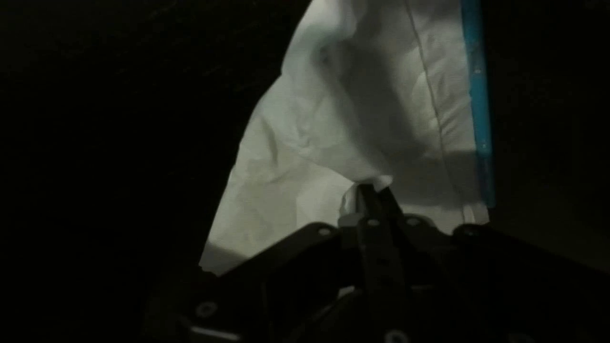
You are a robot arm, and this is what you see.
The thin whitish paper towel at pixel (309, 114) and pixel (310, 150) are 20 mm apart.
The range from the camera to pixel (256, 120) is 174 mm.
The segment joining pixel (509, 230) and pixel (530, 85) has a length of 107 mm.
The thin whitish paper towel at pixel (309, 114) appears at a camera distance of 160 mm.
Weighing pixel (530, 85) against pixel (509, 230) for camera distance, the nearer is pixel (530, 85).
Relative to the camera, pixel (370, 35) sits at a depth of 145 mm.
